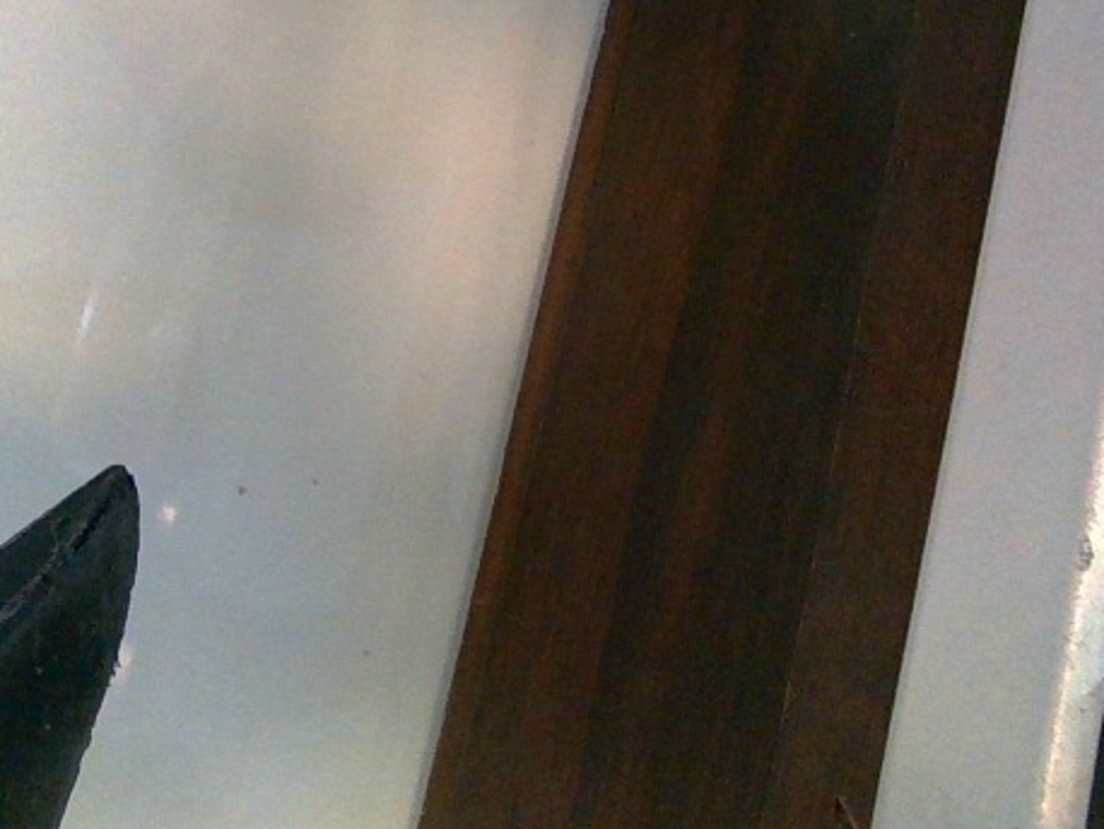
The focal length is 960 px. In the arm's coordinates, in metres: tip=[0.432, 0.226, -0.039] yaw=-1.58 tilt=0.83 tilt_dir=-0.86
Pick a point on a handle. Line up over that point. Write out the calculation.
Handle: at (1056, 312)
Going straight down, the gripper lands at: (105, 392)
Gap right in the image: about 0.020 m
Gap up in the image: about 0.022 m
Image right, in the arm's axes = (cos(yaw), sin(yaw)) = (cos(-1.58), sin(-1.58)) = (-0.009, -1.000)
Image up, in the arm's axes = (-sin(yaw), cos(yaw)) = (1.000, -0.009)
Move = gap right * image right + gap up * image up = 0.020 * (-0.009, -1.000) + 0.022 * (1.000, -0.009) = (0.022, -0.020) m
New position = tip + move = (0.432, 0.226) + (0.022, -0.020) = (0.454, 0.206) m
Length of the move = sqrt(0.022^2 + (-0.020)^2) = 0.030 m
Lined up to begin with (within 0.02 m)? 0.030 >= 0.02, so no
